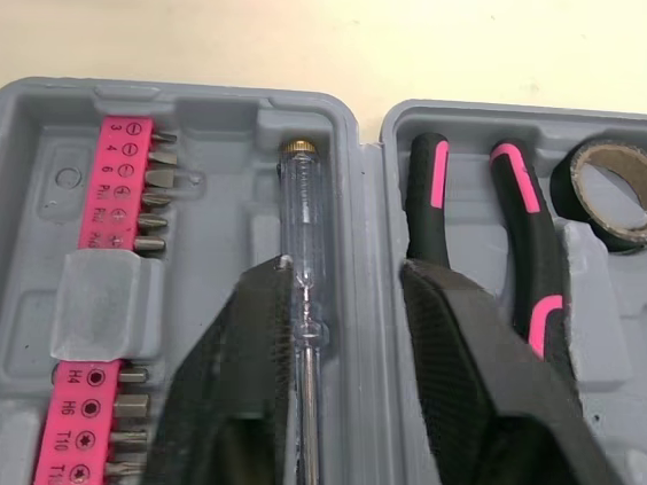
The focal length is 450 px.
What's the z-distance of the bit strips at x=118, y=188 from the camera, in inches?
Depth: 5.4 inches.

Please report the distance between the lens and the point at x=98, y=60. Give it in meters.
About 0.165 meters from the camera.

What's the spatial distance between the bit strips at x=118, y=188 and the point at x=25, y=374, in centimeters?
About 5.9 centimeters, straight-line.

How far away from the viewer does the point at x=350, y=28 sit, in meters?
Estimated at 0.185 meters.

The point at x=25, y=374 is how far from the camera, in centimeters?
About 12.3 centimeters.

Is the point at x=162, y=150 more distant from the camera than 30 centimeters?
no

